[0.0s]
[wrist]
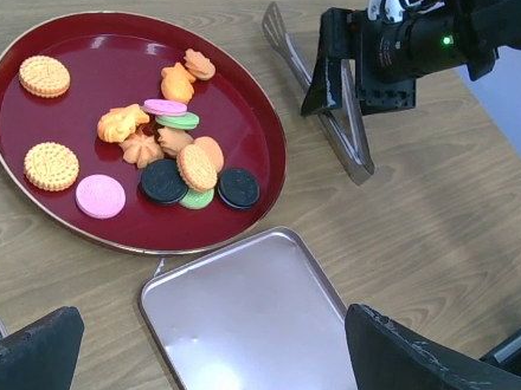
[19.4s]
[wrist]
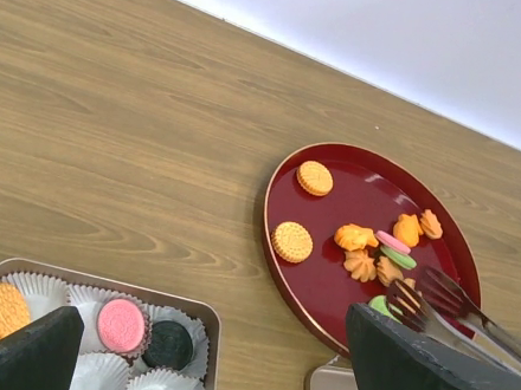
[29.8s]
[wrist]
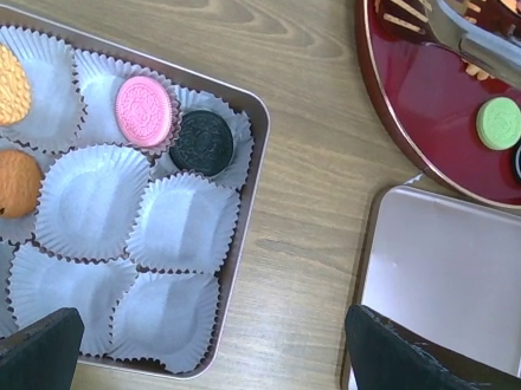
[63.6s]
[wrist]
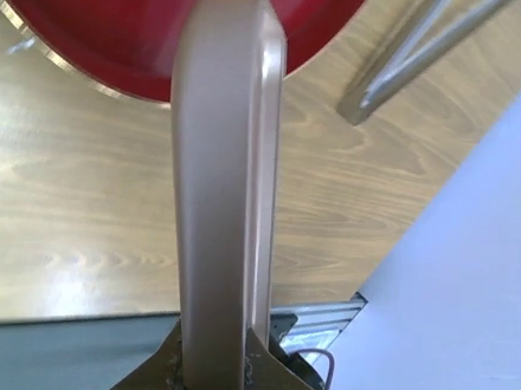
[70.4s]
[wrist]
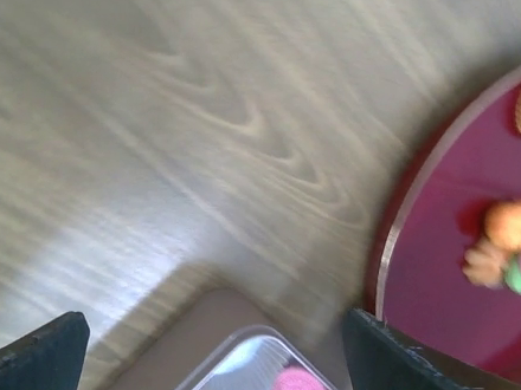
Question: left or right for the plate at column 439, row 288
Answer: right

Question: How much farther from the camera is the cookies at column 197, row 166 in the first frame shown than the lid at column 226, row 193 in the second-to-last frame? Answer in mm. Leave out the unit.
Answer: 368

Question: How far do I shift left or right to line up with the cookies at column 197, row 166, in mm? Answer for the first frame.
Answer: 16 to the left

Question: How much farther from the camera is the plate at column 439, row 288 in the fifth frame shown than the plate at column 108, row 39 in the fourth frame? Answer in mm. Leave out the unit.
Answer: 106

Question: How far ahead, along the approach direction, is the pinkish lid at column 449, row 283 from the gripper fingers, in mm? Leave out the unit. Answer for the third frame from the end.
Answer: 149

